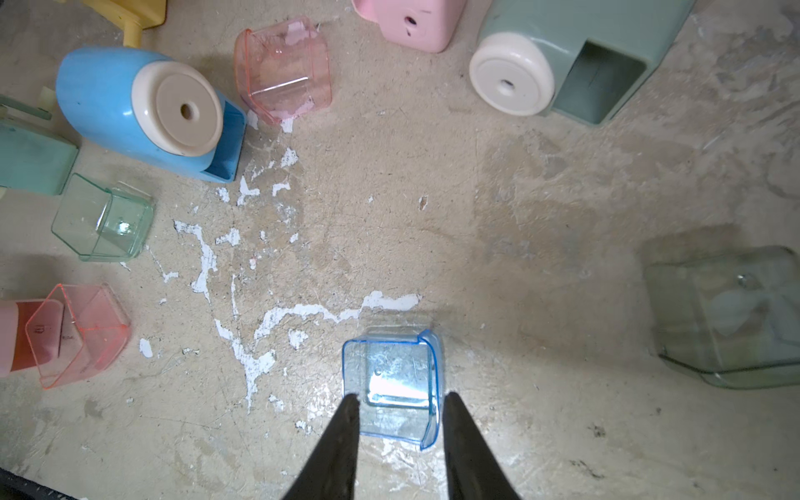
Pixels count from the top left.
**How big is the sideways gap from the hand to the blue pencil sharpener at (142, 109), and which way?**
13.7 centimetres to the left, roughly.

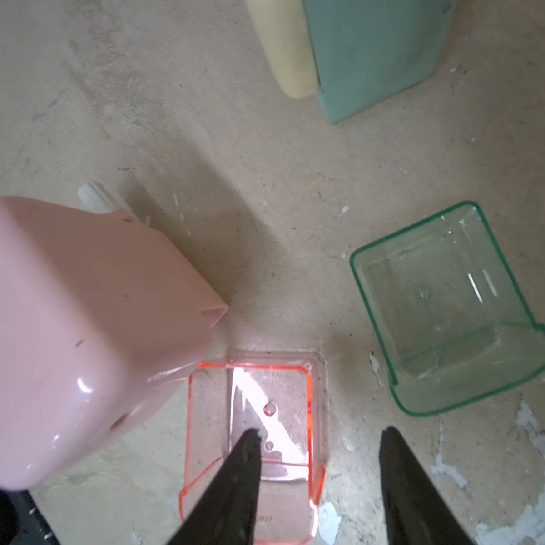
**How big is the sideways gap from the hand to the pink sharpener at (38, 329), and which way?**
7.1 centimetres to the left, roughly.

